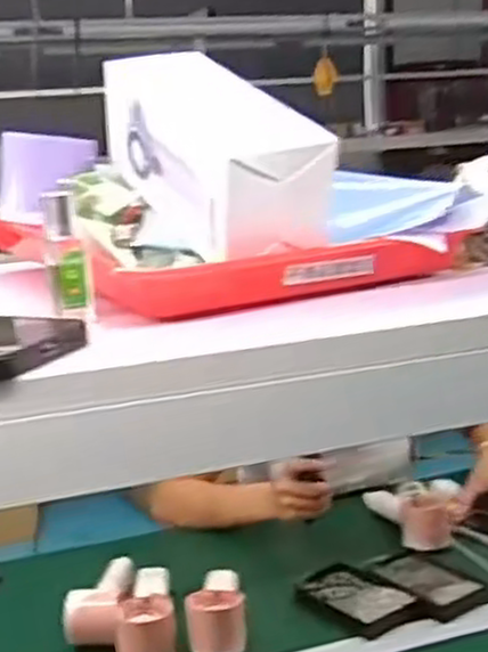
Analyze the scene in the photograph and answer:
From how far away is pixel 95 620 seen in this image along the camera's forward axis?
0.98 metres

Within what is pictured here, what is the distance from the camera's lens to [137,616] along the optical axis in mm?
968

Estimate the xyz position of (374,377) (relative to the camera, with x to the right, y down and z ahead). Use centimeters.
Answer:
(21.8, 8.7, 144.2)

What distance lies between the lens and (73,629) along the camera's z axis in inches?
38.91

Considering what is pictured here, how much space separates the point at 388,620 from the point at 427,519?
0.752ft

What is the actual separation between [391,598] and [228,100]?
28.90 inches

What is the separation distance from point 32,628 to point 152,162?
86.7cm

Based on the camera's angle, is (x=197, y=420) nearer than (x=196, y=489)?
No

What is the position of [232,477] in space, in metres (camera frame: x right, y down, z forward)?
(-0.021, 0.263, 1.490)

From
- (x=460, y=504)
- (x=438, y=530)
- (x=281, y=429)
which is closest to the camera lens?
(x=438, y=530)

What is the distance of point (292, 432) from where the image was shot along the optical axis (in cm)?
148.6

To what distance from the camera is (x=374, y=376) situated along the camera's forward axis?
1.44 meters

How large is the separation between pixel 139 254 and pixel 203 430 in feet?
3.36

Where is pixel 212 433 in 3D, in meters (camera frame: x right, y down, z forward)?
(-0.056, 0.191, 1.516)

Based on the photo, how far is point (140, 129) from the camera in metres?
0.53

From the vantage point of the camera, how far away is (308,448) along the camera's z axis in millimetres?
1481

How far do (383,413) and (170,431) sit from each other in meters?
0.38

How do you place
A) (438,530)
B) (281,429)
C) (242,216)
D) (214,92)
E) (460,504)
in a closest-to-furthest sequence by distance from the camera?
(242,216)
(214,92)
(438,530)
(460,504)
(281,429)

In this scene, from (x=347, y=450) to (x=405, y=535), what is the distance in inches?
8.47

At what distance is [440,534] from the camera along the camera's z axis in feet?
3.97

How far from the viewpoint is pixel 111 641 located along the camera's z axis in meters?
0.97

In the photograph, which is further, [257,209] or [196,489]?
[196,489]

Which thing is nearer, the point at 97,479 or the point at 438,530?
the point at 438,530
